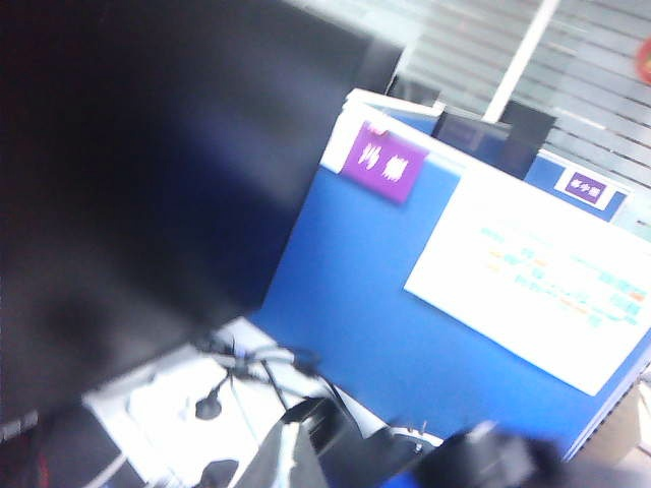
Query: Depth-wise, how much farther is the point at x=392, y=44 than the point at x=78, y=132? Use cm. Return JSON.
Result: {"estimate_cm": 61.2}
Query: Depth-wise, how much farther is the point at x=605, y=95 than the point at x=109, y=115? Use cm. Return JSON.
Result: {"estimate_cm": 93.6}
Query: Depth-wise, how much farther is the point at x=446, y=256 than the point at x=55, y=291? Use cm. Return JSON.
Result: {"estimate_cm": 25.7}
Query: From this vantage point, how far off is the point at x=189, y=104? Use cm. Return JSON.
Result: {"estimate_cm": 32.7}
